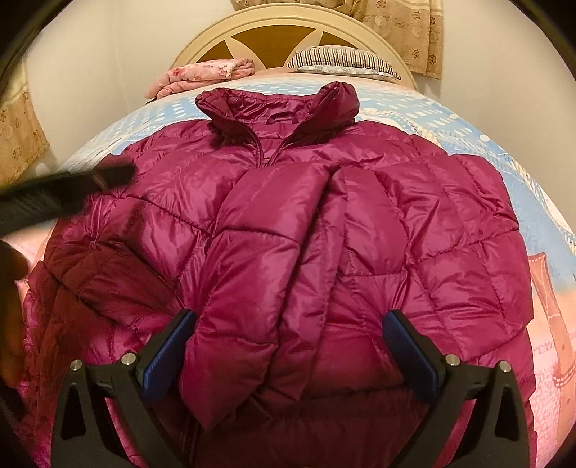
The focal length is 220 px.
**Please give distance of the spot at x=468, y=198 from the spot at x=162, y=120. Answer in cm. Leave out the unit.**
62

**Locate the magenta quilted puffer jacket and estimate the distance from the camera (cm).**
x=324, y=230, 11 centimeters

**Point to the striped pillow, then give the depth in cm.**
x=345, y=61, 85 centimeters

